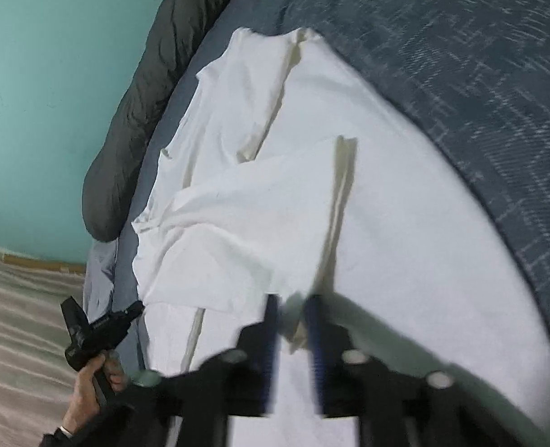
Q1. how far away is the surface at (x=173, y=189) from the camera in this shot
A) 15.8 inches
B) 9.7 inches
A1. A)

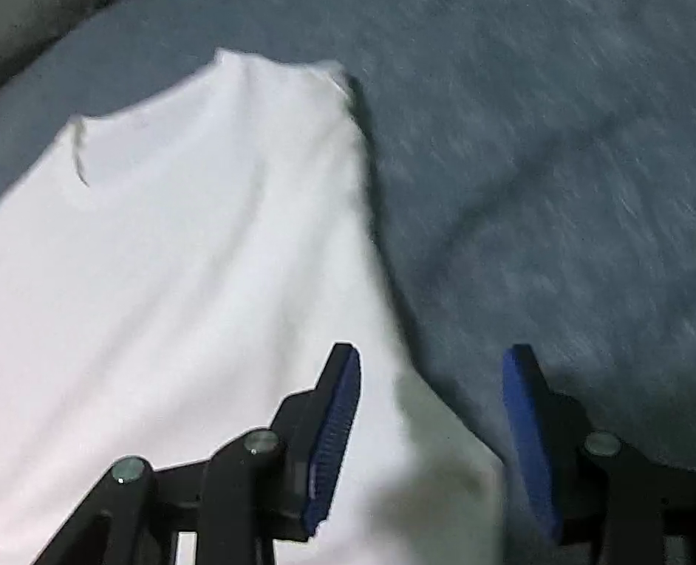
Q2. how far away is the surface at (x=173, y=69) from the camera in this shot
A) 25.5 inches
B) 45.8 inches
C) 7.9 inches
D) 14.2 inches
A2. D)

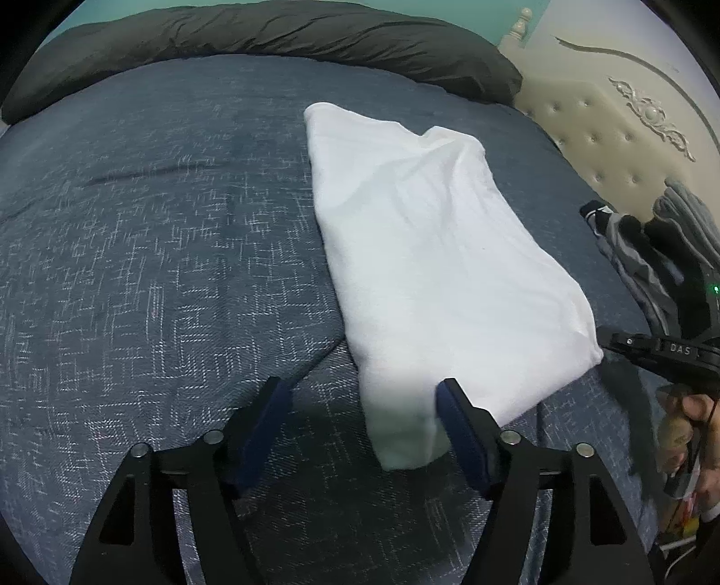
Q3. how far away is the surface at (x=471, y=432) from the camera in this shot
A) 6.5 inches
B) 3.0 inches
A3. B)

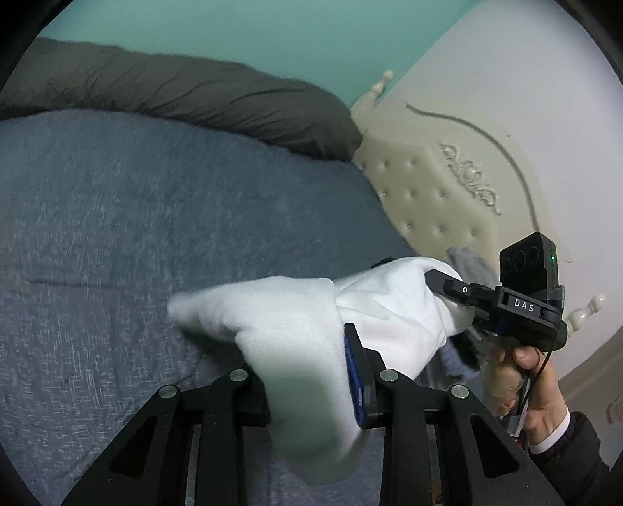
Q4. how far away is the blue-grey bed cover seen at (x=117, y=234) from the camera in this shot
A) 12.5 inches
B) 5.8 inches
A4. A)

